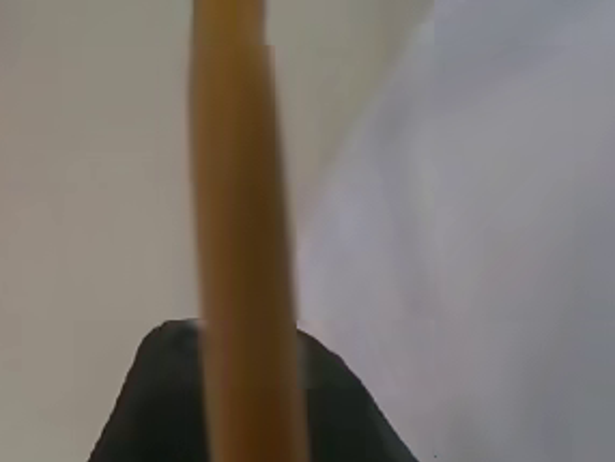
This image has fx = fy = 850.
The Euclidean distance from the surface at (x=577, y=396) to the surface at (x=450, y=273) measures 36 mm.
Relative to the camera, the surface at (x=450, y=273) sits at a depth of 187 mm.
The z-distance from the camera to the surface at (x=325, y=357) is 77 mm.
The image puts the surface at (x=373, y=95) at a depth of 223 mm.
